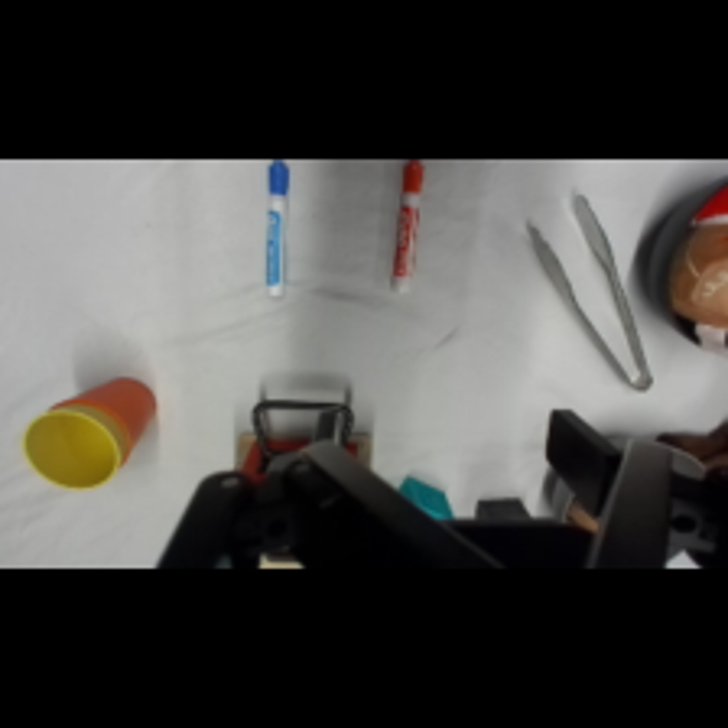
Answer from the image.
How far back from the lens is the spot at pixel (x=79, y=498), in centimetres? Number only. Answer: 47.7
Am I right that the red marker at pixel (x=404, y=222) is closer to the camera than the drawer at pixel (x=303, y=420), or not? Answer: Yep.
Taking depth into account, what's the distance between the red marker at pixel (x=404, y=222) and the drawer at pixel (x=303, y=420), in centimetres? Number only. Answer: 24.6
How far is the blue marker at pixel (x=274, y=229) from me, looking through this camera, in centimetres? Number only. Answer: 38.4
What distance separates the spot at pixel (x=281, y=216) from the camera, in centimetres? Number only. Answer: 38.4
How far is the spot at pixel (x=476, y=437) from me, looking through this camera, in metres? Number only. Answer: 0.488
